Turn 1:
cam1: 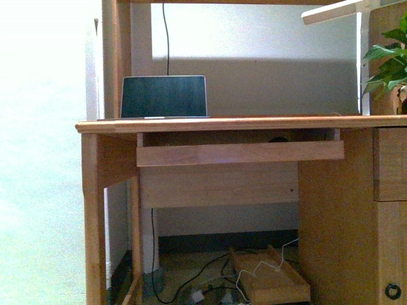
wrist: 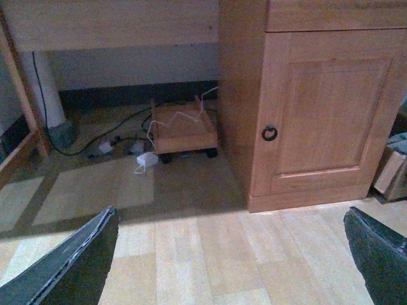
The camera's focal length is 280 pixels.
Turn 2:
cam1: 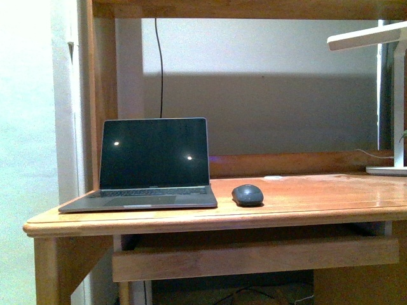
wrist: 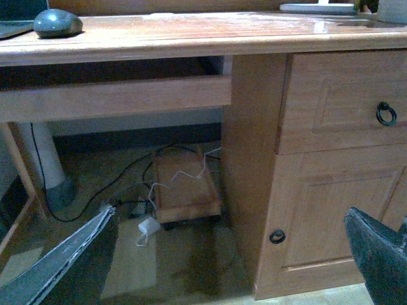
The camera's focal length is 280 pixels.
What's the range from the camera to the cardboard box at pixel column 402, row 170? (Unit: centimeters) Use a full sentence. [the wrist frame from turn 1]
Measured from the camera, the cardboard box at pixel column 402, row 170 is 83.1 cm away.
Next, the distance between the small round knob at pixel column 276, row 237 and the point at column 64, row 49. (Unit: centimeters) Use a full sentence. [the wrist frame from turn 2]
Measured point to point, the small round knob at pixel column 276, row 237 and the point at column 64, row 49 are 60.7 cm apart.
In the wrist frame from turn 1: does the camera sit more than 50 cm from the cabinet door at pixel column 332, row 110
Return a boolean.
True
